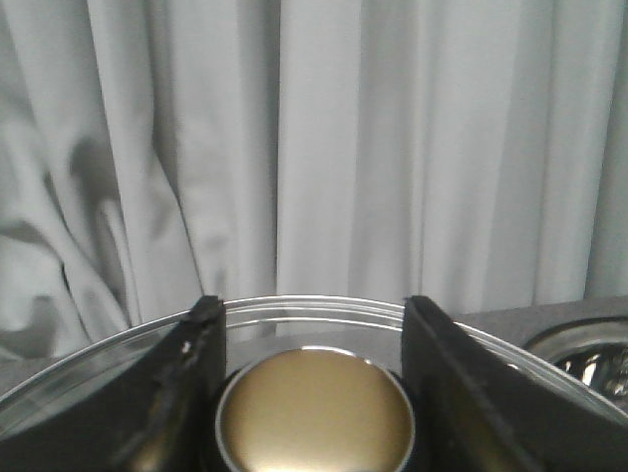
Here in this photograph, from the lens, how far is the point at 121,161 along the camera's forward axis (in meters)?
0.48

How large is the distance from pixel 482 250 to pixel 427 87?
20.4cm

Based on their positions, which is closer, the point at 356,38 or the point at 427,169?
the point at 356,38

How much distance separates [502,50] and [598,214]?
0.951 feet

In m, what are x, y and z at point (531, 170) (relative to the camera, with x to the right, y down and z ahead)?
(0.249, -0.076, 0.564)

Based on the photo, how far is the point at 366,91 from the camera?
0.51 m

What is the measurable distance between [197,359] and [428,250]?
0.54 metres

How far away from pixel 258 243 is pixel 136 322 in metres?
0.17

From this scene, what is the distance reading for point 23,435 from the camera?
0.06 m

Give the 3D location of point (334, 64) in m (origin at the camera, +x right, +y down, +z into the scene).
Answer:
(0.020, -0.171, 0.485)

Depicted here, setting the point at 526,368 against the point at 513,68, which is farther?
the point at 513,68

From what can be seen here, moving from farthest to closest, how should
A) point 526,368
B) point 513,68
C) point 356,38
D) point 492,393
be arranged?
point 513,68, point 356,38, point 526,368, point 492,393

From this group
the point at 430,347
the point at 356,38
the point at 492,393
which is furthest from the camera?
the point at 356,38

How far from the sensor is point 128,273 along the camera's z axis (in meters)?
0.55

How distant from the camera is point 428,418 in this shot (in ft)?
0.21

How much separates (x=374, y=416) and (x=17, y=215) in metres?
0.56

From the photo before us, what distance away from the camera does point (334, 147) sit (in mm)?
515

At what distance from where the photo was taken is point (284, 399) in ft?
0.23

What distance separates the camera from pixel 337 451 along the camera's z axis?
0.07 metres

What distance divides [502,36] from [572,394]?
378 millimetres

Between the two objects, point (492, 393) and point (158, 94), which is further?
point (158, 94)

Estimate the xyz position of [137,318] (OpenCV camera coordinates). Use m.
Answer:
(-0.200, 0.093, 0.563)

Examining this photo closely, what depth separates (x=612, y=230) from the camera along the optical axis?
66.2cm
